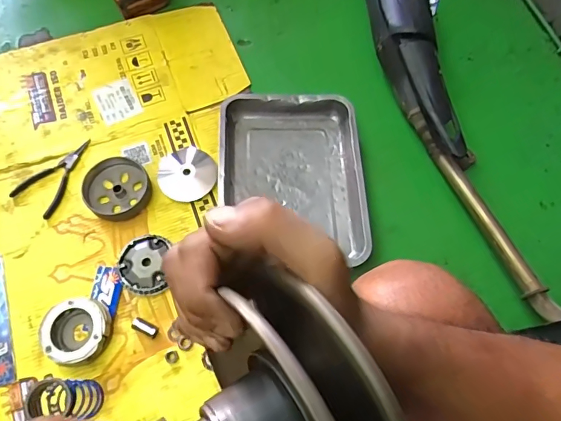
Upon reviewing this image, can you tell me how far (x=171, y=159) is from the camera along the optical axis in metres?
0.857

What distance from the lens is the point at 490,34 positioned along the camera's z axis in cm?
106.8

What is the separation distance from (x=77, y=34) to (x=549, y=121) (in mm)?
1062

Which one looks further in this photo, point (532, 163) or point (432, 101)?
point (532, 163)

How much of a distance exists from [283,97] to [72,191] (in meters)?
0.453

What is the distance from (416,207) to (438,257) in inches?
4.10

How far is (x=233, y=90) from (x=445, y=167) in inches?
18.20

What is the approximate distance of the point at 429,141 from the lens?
850 mm

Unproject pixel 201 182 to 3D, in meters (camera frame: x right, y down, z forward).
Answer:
(-0.151, -0.054, 0.829)

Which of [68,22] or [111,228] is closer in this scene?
[111,228]

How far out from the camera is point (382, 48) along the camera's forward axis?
2.969 feet

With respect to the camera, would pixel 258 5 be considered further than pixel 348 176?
Yes

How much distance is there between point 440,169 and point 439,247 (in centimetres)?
15.3

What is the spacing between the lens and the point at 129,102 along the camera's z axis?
3.008ft

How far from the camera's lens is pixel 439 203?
33.12 inches

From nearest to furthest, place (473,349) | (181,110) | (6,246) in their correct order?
(473,349) < (6,246) < (181,110)

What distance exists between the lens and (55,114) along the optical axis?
2.969 ft

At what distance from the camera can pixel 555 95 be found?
96.1 centimetres

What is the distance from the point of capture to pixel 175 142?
0.874 metres

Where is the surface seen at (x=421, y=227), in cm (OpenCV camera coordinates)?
(27.6, 3.4, 85.5)

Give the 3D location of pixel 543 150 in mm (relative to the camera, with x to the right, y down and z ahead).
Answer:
(544, -124, 903)

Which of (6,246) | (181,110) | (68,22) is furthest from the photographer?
(68,22)

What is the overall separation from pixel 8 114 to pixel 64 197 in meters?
0.254
